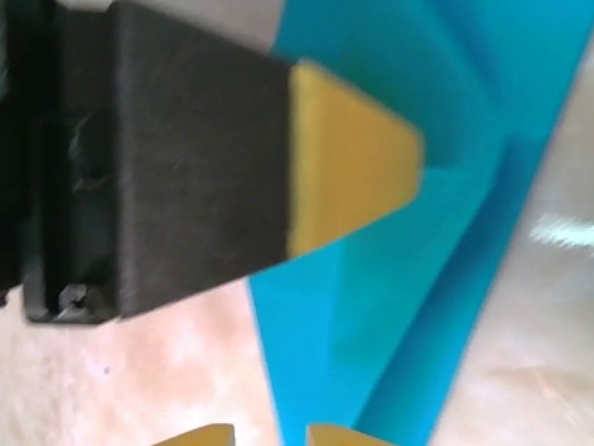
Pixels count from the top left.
the surface at (x=270, y=20) camera depth:
18.1 centimeters
which farther the surface at (x=40, y=38) or the surface at (x=570, y=3):
the surface at (x=570, y=3)
foreground pick, the surface at (x=556, y=407) vs the surface at (x=20, y=234):
the surface at (x=20, y=234)
